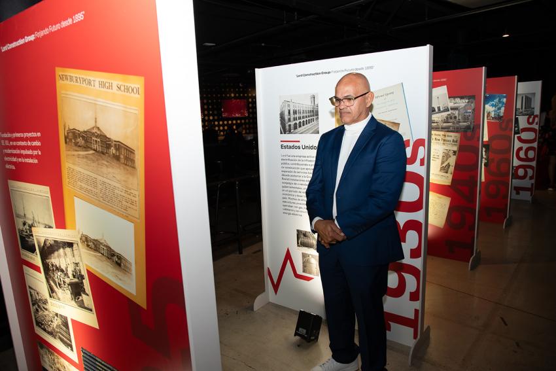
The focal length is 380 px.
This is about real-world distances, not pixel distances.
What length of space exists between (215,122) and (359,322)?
1296 centimetres

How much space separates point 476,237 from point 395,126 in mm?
2398

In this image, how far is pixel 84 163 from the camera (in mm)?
1245

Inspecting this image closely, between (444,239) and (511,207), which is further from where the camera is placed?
(511,207)

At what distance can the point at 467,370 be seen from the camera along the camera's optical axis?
2.47 metres

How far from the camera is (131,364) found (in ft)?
4.45

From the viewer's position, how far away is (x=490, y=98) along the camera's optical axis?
544cm

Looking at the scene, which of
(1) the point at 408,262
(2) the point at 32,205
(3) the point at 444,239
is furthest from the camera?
(3) the point at 444,239

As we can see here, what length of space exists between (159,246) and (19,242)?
1.15 m

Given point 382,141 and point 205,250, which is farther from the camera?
point 382,141

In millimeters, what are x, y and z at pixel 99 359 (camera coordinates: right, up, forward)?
(-729, -712, 1537)

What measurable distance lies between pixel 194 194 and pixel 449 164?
3784 mm

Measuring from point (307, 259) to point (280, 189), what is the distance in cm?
61

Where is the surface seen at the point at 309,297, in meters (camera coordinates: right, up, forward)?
(0.27, -0.94, 3.14)

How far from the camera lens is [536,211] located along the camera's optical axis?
244 inches

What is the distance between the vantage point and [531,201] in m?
6.74

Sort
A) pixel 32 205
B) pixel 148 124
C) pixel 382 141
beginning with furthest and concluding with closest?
pixel 382 141 > pixel 32 205 > pixel 148 124

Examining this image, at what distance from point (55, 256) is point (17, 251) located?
44 cm

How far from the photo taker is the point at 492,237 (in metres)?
5.04

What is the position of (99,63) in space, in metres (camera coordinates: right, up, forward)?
(-0.52, 0.35, 1.09)

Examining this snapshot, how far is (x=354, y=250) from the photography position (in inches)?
80.7

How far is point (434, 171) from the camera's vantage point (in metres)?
4.30

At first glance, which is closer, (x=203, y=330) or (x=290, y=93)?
(x=203, y=330)
